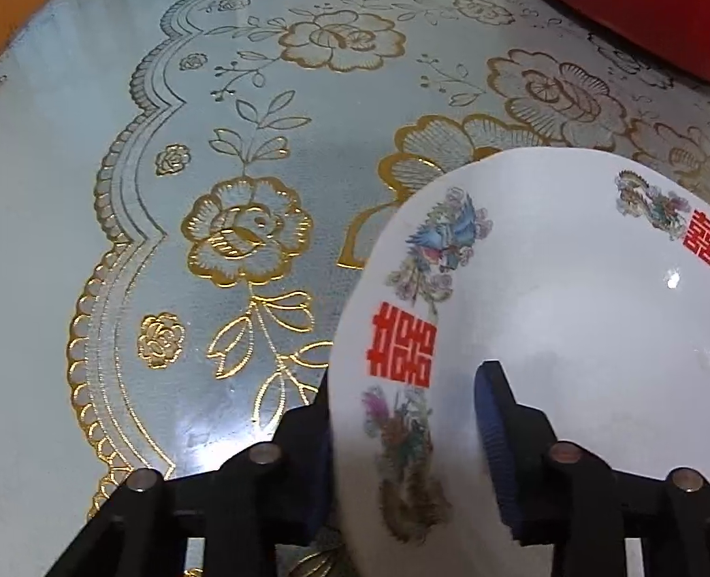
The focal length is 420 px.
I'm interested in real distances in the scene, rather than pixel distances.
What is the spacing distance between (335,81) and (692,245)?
7.95 inches

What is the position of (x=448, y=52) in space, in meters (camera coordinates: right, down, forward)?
(0.059, -0.157, 0.242)

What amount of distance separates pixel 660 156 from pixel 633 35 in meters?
0.16

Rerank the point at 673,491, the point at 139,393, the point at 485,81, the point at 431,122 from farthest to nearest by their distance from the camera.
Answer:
the point at 485,81, the point at 431,122, the point at 139,393, the point at 673,491

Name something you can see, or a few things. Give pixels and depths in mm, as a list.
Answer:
- floral table cover [212,169]: 181 mm
- plate [586,333]: 134 mm

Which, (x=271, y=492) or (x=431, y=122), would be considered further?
(x=431, y=122)

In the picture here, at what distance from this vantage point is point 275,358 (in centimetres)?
14.1

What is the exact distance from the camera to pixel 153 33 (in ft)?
0.82

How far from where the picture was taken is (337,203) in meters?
0.17

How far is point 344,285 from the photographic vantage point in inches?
6.13

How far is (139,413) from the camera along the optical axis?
0.13m

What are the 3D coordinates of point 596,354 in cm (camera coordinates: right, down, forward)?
(8.6, 2.5, 13.1)

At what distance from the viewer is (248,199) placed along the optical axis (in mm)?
173

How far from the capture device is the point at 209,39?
9.57 inches

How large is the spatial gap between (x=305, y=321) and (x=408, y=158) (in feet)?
0.31

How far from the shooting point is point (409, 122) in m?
0.20

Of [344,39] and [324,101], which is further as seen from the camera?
[344,39]

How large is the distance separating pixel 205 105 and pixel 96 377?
15.1 cm
